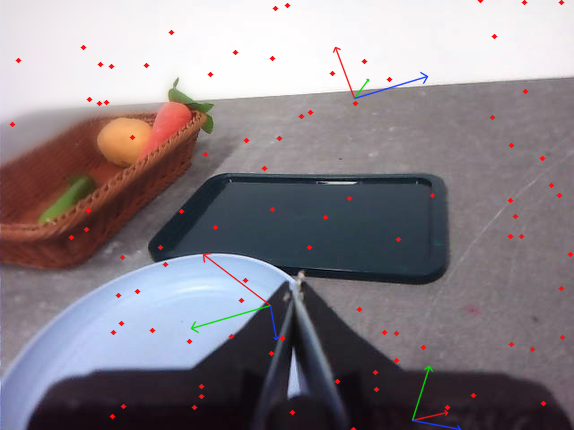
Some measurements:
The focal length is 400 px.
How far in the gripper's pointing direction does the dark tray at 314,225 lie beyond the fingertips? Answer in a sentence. Ignoring sideways offset, the dark tray at 314,225 is ahead of the fingertips along the tool axis by 23.3 centimeters.
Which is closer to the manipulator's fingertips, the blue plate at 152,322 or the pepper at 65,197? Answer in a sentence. Between the pepper at 65,197 and the blue plate at 152,322, the end-of-arm tool is nearest to the blue plate.
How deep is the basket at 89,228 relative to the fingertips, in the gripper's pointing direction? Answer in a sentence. Depth-wise, along the approach, the basket at 89,228 lies in front of the fingers by 22.4 centimeters.
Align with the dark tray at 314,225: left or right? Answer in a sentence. The dark tray at 314,225 is positioned to the gripper's right.
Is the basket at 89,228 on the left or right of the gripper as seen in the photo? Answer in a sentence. Measured against the claw, the basket at 89,228 lies left.
